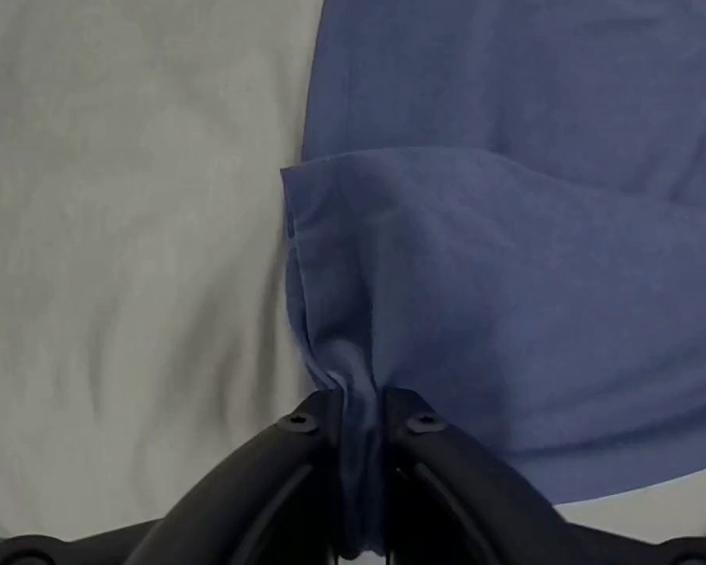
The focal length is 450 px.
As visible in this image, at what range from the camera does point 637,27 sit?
0.21 m

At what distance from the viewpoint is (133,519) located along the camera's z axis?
141 millimetres

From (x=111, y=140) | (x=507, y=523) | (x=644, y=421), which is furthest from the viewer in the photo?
(x=111, y=140)

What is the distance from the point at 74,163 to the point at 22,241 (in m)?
0.04

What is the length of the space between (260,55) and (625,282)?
0.20 metres

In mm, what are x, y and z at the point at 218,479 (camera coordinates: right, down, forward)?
(-24, 37, 75)

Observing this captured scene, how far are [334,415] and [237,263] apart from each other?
0.09m

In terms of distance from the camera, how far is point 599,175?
0.17 m

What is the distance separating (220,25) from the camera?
214 mm

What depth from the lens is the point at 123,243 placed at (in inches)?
6.70

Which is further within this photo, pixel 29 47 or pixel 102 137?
pixel 29 47

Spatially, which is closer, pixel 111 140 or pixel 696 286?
pixel 696 286

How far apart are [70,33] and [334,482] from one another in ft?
0.95

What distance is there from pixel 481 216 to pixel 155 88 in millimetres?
171

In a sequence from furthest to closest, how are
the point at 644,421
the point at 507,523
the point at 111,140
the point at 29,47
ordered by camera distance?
the point at 29,47, the point at 111,140, the point at 644,421, the point at 507,523

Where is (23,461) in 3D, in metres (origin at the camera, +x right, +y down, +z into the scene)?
(-0.133, 0.080, 0.145)

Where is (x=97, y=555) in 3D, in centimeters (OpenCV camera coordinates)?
(-4.1, 4.8, 5.9)

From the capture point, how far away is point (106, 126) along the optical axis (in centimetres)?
19.0

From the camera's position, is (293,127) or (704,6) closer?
(293,127)

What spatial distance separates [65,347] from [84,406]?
25 mm

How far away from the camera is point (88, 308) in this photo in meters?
0.16

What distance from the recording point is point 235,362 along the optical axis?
15.8 centimetres

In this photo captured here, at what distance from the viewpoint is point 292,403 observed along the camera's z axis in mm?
153
